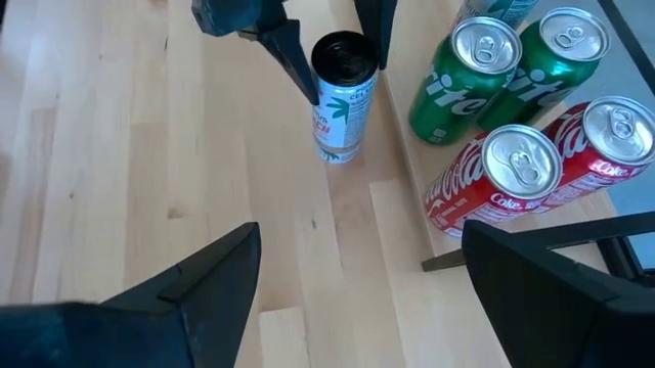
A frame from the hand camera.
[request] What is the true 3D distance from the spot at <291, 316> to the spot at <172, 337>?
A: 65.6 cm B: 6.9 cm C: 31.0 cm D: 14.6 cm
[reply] C
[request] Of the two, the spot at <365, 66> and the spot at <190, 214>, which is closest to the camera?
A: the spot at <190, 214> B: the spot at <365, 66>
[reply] B
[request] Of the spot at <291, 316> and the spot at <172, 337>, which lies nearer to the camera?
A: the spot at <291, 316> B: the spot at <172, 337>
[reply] B
